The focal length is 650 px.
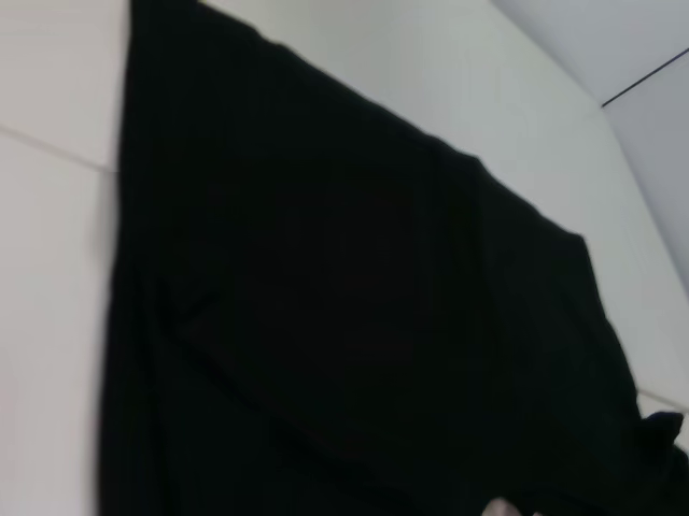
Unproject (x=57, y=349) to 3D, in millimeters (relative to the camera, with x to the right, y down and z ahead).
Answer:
(-106, 33, 251)

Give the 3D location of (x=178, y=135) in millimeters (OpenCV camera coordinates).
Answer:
(-84, -67, 349)

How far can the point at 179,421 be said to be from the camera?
0.27m

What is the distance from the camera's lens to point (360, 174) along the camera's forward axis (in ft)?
1.49

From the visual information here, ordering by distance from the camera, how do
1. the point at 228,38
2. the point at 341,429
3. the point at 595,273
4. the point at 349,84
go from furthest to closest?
the point at 595,273, the point at 349,84, the point at 228,38, the point at 341,429

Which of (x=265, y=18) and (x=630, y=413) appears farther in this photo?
(x=630, y=413)

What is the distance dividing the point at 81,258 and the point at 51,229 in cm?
1.7

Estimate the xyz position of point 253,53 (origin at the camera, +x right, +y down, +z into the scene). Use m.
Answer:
(-0.055, -0.138, 0.436)

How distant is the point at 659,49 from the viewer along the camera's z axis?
982 millimetres

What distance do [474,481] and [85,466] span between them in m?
0.23

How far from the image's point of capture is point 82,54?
33.4cm

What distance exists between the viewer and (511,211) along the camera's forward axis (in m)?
0.61

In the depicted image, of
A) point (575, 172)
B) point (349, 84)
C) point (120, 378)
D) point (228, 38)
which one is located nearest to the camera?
point (120, 378)

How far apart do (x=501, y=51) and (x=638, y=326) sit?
1.241ft

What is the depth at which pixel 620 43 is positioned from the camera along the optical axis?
3.215 feet

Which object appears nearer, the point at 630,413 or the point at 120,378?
the point at 120,378

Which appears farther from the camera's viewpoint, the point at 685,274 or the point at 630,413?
the point at 685,274

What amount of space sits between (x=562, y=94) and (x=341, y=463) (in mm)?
781

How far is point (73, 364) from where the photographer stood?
0.25 m

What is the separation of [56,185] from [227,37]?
0.18 metres

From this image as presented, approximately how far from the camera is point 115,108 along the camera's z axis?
33.3 cm

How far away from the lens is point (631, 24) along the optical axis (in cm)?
95.2

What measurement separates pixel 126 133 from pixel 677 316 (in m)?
0.74
